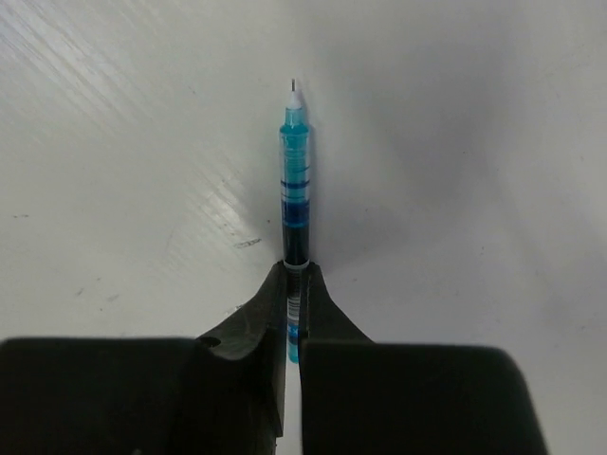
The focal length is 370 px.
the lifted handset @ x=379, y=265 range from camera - Can't see any lifted handset.
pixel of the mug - No mug in view.
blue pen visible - Yes.
